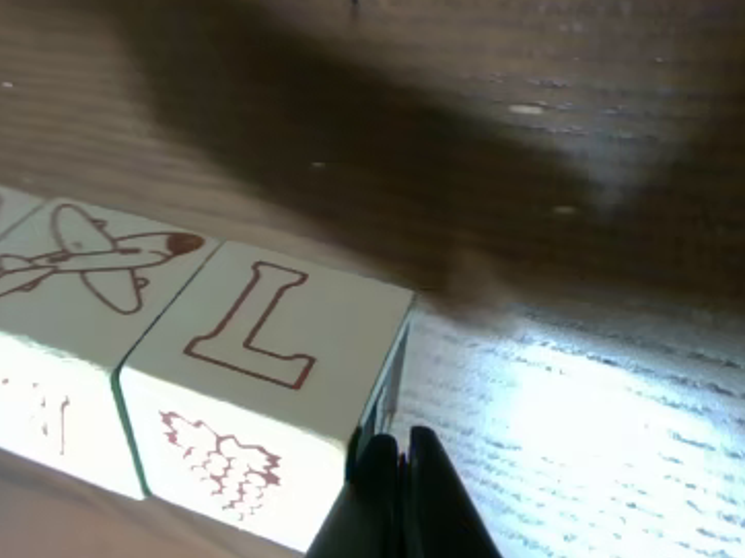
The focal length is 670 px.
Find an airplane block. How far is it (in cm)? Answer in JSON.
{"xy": [31, 324], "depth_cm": 8.7}
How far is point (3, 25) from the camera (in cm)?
17.7
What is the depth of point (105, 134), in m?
0.165
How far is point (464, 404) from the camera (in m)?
0.129
